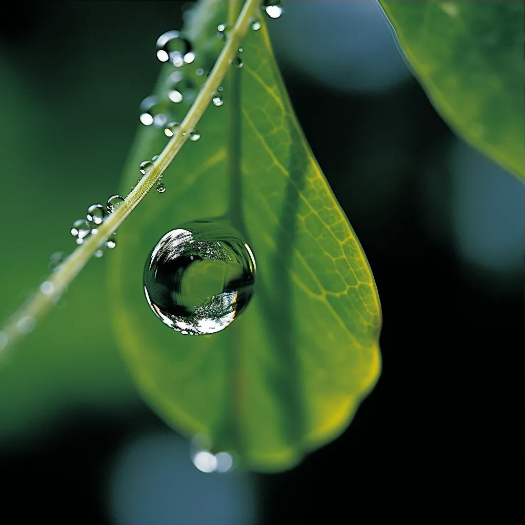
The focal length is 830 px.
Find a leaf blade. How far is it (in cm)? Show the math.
Location: (289, 302)
Edges: (251, 31), (267, 469)
Apparent size = √((267 − 251)² + (469 − 31)²) = 438 px
Physical size ≈ 2.0 cm
Distance from the camera = focal length × physical size ÷ apparent size = 830 × 2.0 ÷ 438 = 3.8 cm
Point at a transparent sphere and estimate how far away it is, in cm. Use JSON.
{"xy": [199, 277], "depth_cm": 3.4}
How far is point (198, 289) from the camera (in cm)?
3.4
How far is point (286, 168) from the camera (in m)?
0.034
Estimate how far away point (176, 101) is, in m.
0.035
